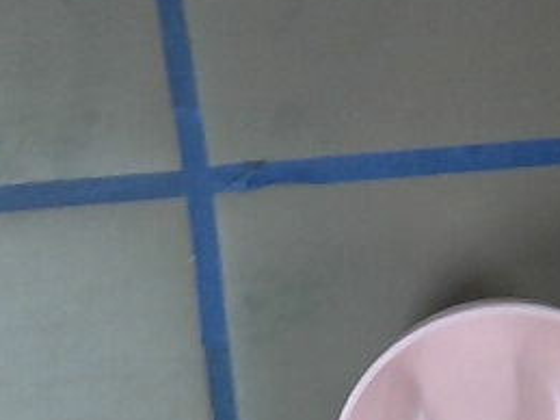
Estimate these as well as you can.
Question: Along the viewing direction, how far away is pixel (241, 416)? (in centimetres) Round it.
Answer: around 39 centimetres

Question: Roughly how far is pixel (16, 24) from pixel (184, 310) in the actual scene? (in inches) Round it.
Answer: around 5 inches

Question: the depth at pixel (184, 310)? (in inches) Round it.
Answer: around 15 inches

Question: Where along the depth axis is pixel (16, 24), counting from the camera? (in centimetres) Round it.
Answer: around 38 centimetres

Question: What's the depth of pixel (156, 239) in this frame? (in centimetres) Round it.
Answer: around 38 centimetres

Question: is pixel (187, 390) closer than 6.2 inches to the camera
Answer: no

